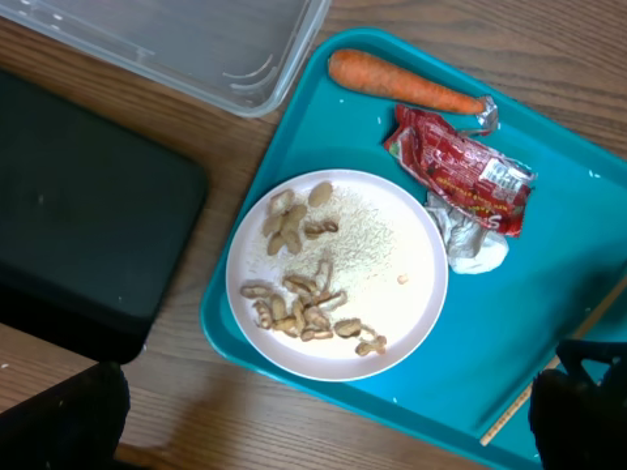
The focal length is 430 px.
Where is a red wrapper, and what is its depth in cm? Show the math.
Pixel: (481, 182)
Endpoints: (396, 132), (525, 209)
Size in the image = √((525 − 396)² + (209 − 132)²) = 150 px
Real size ≈ 12.3 cm
Depth = focal length × real size / size in the image = 430 × 12.3 / 150 = 35.3 cm
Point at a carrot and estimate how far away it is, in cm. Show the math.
Pixel: (365, 73)
Endpoints: (329, 64), (483, 102)
Size in the image = √((483 − 329)² + (102 − 64)²) = 159 px
Real size ≈ 12.6 cm
Depth = focal length × real size / size in the image = 430 × 12.6 / 159 = 34.1 cm
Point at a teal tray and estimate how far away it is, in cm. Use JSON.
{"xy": [604, 209], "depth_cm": 37.5}
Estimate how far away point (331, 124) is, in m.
0.348
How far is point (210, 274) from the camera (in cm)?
37.4
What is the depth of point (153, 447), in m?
0.408
